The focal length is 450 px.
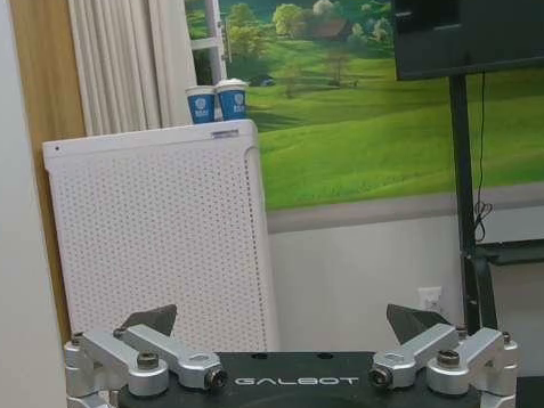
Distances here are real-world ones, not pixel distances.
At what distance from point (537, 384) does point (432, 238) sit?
621 millimetres

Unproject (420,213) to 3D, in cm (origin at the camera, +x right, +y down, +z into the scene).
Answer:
(53.6, 3.6, 164.0)

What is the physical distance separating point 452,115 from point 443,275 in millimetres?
576

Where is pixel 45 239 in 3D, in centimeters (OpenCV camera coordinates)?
(-60.7, 9.6, 118.2)

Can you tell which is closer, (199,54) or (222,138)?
(222,138)

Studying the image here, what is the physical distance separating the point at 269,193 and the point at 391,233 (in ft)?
1.536

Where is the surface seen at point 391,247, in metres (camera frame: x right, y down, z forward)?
(0.438, 0.161, 1.655)

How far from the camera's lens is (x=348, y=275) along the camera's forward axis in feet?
5.478

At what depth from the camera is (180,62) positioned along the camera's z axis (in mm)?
1509

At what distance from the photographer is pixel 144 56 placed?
4.877ft

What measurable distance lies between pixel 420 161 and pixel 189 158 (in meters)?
0.875

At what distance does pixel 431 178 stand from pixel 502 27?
0.526m

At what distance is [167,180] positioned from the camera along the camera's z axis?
1166mm

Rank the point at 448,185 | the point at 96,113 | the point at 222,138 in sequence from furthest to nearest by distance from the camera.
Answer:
the point at 448,185 → the point at 96,113 → the point at 222,138

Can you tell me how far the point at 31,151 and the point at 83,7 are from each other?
59.7cm

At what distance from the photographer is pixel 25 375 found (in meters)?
1.213

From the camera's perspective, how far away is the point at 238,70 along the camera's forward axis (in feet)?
5.282

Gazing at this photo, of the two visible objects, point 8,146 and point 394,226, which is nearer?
point 8,146

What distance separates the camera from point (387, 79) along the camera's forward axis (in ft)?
5.253

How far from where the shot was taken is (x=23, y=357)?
120.9cm

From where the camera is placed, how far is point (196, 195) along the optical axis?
1.168 m

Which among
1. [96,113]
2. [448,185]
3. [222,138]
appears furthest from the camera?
[448,185]
